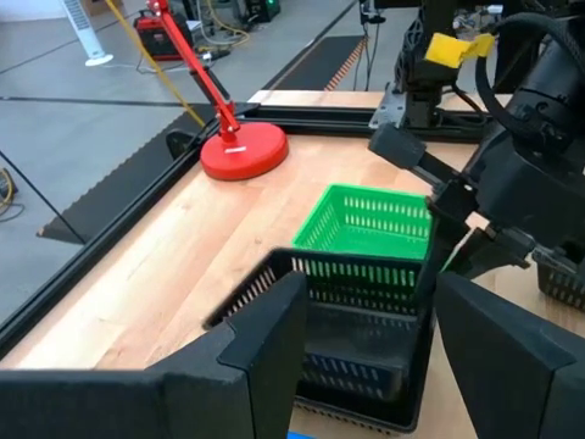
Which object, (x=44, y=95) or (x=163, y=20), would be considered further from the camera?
(x=44, y=95)

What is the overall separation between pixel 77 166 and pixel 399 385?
2993mm

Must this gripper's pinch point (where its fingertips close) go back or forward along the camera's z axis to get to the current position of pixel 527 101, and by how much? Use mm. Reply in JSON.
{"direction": "forward", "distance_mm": 119}

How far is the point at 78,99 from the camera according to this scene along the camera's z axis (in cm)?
387.3

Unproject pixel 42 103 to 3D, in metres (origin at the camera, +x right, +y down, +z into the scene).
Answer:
(-2.370, -1.108, 3.997)

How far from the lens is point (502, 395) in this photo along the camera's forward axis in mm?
67

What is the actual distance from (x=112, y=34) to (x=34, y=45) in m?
1.052

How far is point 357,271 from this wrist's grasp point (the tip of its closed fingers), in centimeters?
25.7

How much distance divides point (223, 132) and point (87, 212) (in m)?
1.953

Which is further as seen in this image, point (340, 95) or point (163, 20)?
point (340, 95)

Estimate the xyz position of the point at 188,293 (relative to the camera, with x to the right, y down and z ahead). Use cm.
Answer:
(-12.3, 8.8, 48.6)

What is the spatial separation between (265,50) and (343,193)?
156.74 inches

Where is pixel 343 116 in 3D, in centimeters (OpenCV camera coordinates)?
(9.4, -18.8, 71.9)

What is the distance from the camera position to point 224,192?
63.6 centimetres

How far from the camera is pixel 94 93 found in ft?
12.970

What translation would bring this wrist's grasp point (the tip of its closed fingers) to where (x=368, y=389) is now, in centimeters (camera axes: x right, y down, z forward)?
(3.5, 10.5, 17.7)

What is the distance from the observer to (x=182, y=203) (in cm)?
63.5

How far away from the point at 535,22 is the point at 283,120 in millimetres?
567

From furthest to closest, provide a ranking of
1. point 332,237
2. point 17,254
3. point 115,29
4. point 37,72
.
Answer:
point 115,29 > point 37,72 > point 17,254 > point 332,237

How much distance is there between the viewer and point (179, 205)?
2.075ft

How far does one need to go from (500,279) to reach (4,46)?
268.68 inches

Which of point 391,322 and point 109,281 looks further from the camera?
point 109,281

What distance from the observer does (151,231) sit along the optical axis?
1.956 ft

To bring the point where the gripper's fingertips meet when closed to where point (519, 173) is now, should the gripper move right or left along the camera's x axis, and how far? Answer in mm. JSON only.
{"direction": "right", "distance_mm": 95}

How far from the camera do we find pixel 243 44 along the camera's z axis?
441.1cm

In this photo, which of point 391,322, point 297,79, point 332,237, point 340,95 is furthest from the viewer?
point 297,79

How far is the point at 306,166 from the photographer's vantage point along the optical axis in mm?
647
